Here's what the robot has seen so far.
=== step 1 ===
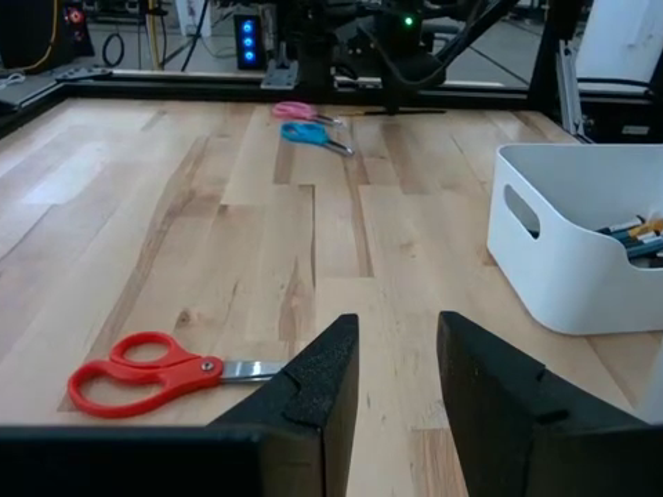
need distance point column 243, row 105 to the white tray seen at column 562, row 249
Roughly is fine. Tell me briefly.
Best guess: 538 mm.

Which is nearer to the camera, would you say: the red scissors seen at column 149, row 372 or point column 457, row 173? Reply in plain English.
The red scissors seen at column 149, row 372, by the look of it.

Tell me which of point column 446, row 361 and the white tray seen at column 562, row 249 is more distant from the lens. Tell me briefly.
The white tray seen at column 562, row 249.

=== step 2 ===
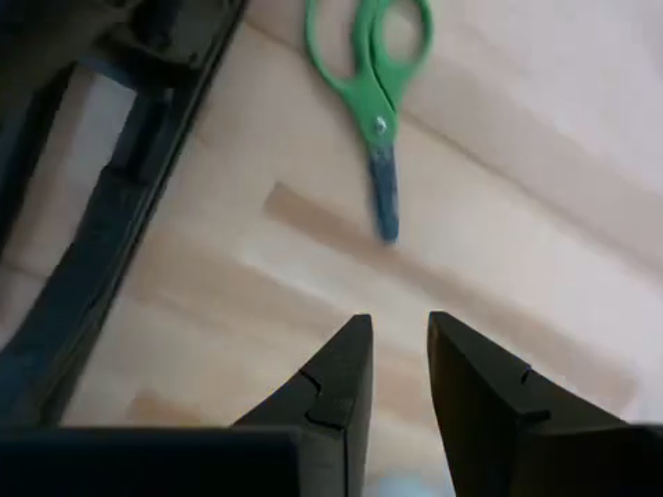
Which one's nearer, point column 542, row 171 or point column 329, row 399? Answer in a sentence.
The closer one is point column 329, row 399.

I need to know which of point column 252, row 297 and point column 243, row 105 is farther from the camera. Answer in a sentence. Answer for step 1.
Point column 243, row 105 is the farther one.

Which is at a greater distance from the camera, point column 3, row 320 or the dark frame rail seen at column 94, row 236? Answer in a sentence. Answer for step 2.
Point column 3, row 320 is deeper.

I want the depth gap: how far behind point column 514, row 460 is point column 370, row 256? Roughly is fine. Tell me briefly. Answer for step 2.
162 mm.

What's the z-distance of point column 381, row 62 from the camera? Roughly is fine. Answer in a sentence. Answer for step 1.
It's 569 mm away.

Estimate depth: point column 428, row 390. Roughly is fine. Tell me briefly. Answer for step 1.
Estimated at 242 mm.

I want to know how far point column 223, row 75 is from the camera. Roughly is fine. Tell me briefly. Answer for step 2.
202 mm or so.

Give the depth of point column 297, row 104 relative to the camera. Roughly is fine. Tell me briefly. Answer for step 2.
204 mm.

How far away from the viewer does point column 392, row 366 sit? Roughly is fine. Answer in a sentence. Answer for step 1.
It's about 257 mm away.

